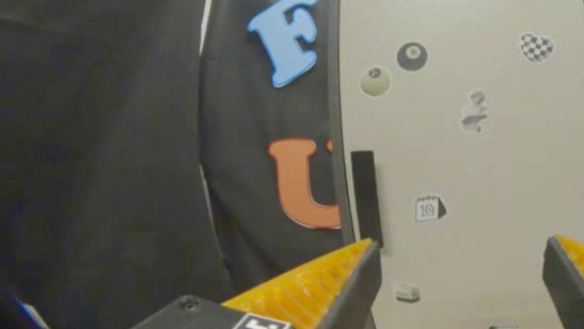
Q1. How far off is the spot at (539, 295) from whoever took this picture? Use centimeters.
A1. about 37.4 centimeters

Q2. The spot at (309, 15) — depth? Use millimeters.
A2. about 1165 millimeters

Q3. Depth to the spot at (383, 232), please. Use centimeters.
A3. about 48.6 centimeters

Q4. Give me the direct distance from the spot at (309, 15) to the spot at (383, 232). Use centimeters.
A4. about 98.9 centimeters

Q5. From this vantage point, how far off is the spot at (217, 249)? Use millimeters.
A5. about 1327 millimeters

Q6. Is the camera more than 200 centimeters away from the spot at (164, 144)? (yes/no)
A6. no

